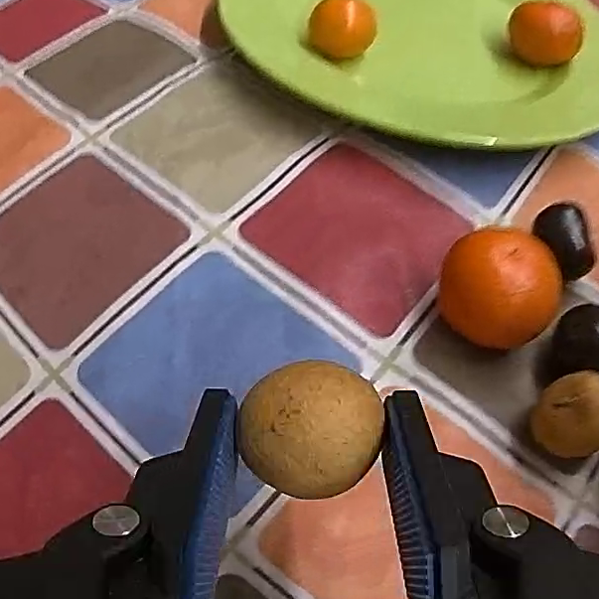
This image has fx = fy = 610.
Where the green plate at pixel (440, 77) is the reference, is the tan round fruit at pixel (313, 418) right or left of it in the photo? left
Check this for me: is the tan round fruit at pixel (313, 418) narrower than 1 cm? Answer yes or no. No.
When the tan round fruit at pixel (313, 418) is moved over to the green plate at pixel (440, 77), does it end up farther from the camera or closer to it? farther
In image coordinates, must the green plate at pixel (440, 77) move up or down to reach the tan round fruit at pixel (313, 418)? down
